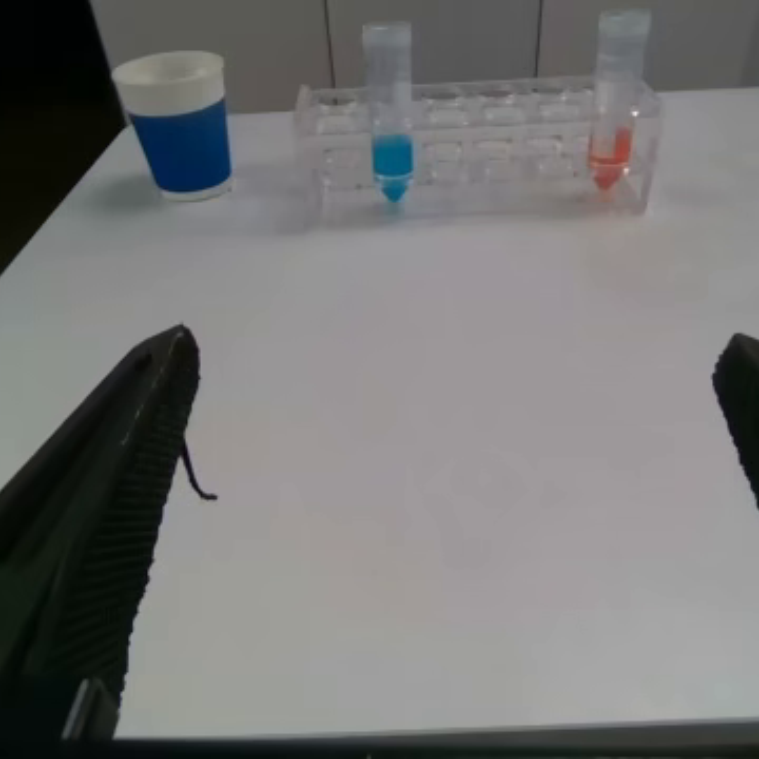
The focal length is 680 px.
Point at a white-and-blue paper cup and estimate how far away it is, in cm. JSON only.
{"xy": [173, 93], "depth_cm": 46.3}
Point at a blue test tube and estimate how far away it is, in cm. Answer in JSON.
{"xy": [384, 34], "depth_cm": 41.8}
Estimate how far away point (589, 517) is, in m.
0.277
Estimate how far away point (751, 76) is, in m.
1.063
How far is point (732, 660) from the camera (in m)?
0.229
